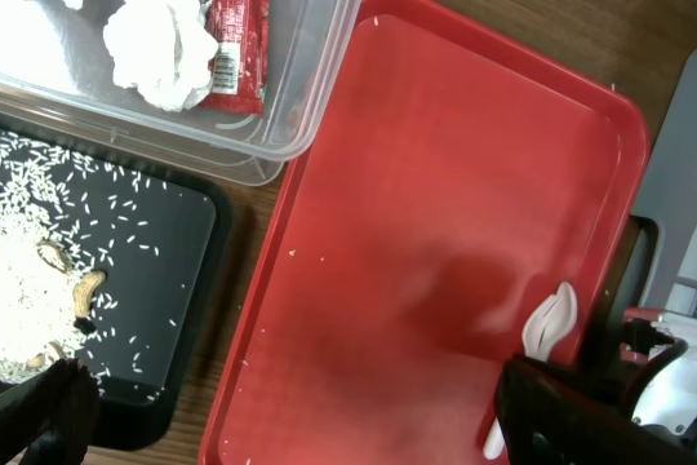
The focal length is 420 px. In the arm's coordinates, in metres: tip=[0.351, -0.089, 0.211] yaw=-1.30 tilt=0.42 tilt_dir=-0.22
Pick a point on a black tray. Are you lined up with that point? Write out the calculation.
Black tray: pixel (161, 291)
Where the gripper would land: (233, 253)
Offset right in the picture ≈ -0.051 m
Offset up in the picture ≈ -0.026 m
Picture right, in the arm's axes = (cos(yaw), sin(yaw)) = (cos(-1.30), sin(-1.30)) = (0.267, -0.964)
Picture up, in the arm's axes = (-sin(yaw), cos(yaw)) = (0.964, 0.267)
Move = offset right · picture right + offset up · picture up = -0.051 · (0.267, -0.964) + (-0.026) · (0.964, 0.267) = (-0.039, 0.042) m
New position = tip + move = (0.351, -0.089) + (-0.039, 0.042) = (0.312, -0.047) m
Length of the move = √((-0.039)² + 0.042²) = 0.057 m
Lined up (within 0.02 m)? 0.057 ≥ 0.02, so no
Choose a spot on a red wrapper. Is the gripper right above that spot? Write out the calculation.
Red wrapper: pixel (236, 23)
Where the gripper would land: (233, 253)
Offset right in the picture ≈ 0.002 m
Offset up in the picture ≈ 0.156 m
Picture right, in the arm's axes = (cos(yaw), sin(yaw)) = (cos(-1.30), sin(-1.30)) = (0.267, -0.964)
Picture up, in the arm's axes = (-sin(yaw), cos(yaw)) = (0.964, 0.267)
Move = offset right · picture right + offset up · picture up = 0.002 · (0.267, -0.964) + 0.156 · (0.964, 0.267) = (0.151, 0.040) m
New position = tip + move = (0.351, -0.089) + (0.151, 0.040) = (0.502, -0.049) m
Length of the move = √(0.151² + 0.040²) = 0.156 m
Lined up (within 0.02 m)? 0.156 ≥ 0.02, so no
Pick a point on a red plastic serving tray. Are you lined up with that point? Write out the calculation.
Red plastic serving tray: pixel (460, 187)
Where the gripper would land: (233, 253)
Offset right in the picture ≈ 0.185 m
Offset up in the picture ≈ 0.050 m
Picture right, in the arm's axes = (cos(yaw), sin(yaw)) = (cos(-1.30), sin(-1.30)) = (0.267, -0.964)
Picture up, in the arm's axes = (-sin(yaw), cos(yaw)) = (0.964, 0.267)
Move = offset right · picture right + offset up · picture up = 0.185 · (0.267, -0.964) + 0.050 · (0.964, 0.267) = (0.098, -0.165) m
New position = tip + move = (0.351, -0.089) + (0.098, -0.165) = (0.449, -0.254) m
Length of the move = √(0.098² + (-0.165)²) = 0.192 m
Lined up (within 0.02 m)? 0.192 ≥ 0.02, so no
